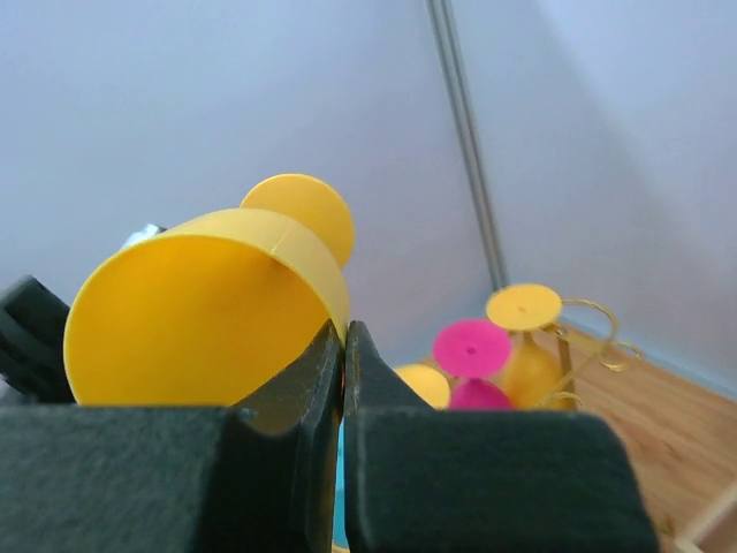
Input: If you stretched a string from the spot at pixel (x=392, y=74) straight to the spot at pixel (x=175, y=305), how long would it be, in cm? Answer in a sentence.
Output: The distance is about 76.5 centimeters.
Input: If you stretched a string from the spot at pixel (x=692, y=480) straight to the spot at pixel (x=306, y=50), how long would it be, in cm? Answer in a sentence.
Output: The distance is about 84.6 centimeters.
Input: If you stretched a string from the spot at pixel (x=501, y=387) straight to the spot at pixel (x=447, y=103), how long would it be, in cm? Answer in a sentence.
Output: The distance is about 60.3 centimeters.
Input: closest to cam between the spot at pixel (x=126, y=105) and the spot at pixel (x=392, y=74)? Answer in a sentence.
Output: The nearer one is the spot at pixel (x=126, y=105).
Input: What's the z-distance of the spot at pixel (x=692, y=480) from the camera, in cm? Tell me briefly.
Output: Somewhere near 58.8 centimeters.
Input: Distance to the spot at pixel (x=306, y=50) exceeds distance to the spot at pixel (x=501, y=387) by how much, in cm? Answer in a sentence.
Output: It's 22.8 centimeters deeper.
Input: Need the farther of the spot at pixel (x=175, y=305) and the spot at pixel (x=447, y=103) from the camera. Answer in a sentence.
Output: The spot at pixel (x=447, y=103) sits farther back.
